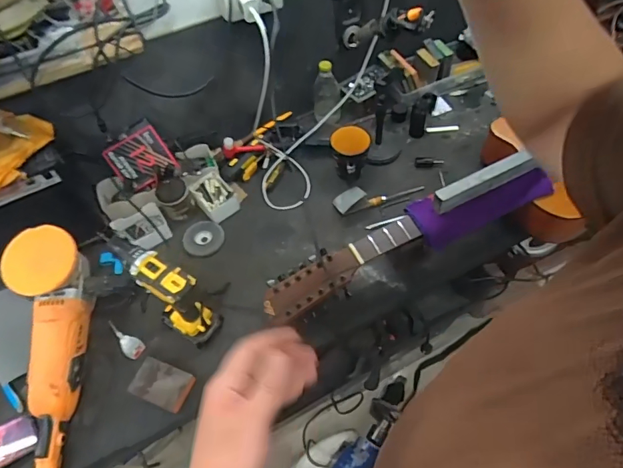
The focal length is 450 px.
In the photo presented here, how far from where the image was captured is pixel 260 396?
39.1 cm

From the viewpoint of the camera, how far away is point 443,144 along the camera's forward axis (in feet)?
3.691

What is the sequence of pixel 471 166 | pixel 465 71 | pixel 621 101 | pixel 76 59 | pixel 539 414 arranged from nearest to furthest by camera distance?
pixel 539 414, pixel 621 101, pixel 76 59, pixel 471 166, pixel 465 71

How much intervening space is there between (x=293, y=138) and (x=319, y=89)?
13.9cm

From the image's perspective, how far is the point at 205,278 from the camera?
0.932 metres

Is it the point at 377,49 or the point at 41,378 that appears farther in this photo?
the point at 377,49

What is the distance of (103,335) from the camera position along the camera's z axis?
35.64 inches

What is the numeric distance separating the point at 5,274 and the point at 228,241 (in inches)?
16.53

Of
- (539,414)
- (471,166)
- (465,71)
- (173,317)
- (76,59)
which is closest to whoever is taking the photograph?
(539,414)

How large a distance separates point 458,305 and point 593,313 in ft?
3.391

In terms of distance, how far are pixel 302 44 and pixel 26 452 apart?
0.989 meters

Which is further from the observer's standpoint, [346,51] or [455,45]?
[455,45]

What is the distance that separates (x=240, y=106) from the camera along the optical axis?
1053 mm

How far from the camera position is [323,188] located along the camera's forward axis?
1.098m

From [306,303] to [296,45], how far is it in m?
0.604

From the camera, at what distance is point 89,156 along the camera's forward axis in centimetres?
99.0

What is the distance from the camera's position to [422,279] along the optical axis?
945 mm

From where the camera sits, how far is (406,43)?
1.141 metres

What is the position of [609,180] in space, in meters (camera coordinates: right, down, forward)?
(0.238, -0.043, 0.358)

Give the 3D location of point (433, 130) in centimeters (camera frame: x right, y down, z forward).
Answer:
(31.5, -27.0, 116.4)

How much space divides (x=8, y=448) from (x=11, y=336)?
0.729 feet

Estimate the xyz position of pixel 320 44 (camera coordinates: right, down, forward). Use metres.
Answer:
(0.022, -0.449, 1.062)

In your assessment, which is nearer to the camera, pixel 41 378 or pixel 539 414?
pixel 539 414
